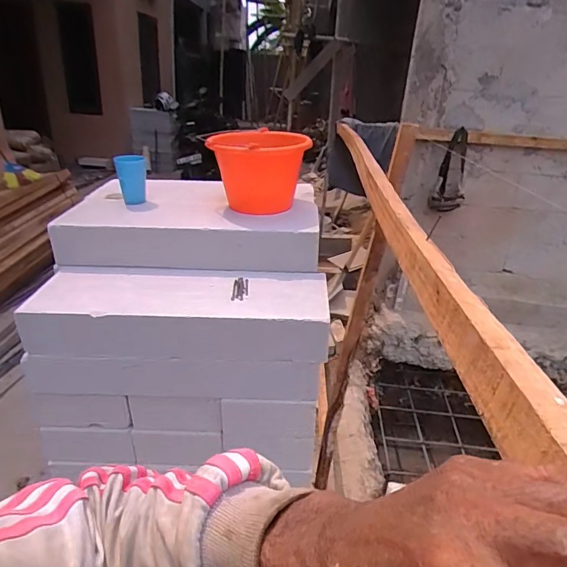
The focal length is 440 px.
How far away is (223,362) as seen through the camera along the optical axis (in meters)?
0.867

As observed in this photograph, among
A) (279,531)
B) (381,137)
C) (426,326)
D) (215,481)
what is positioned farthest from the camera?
(426,326)

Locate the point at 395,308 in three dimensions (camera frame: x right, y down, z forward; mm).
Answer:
(735, 166, 2874)

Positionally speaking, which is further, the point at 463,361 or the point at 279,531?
the point at 463,361

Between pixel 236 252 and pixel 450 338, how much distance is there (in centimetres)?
60.0

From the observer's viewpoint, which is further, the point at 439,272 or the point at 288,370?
the point at 288,370

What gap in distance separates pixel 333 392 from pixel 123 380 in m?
0.668

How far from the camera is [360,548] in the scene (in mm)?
184

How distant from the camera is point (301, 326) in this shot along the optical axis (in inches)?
32.50

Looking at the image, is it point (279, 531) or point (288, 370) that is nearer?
point (279, 531)

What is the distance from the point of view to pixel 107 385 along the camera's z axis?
0.905 metres

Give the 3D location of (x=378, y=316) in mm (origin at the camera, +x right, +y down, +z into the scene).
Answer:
(623, 220, 2887)

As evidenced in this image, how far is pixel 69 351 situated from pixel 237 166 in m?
0.531

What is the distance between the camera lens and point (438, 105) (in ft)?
8.433

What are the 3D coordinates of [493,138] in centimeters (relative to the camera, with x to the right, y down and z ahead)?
(124.1, -85.3, 258.5)

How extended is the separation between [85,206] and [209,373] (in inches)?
21.11

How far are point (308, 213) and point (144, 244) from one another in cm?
38.1

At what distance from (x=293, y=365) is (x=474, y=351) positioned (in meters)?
0.499

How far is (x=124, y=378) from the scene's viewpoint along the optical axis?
889 mm

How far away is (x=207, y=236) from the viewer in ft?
3.167

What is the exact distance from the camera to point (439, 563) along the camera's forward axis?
0.147 m

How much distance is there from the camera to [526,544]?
0.150m

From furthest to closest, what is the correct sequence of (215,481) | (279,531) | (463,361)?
(463,361) → (215,481) → (279,531)
